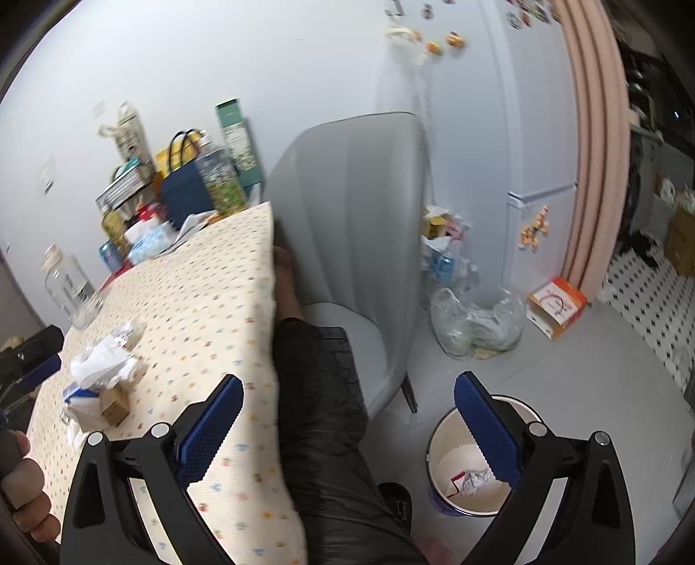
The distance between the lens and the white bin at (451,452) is 55.4 centimetres.
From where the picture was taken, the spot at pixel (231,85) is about 70.1 centimetres away.
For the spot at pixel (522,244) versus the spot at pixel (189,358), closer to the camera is the spot at pixel (189,358).
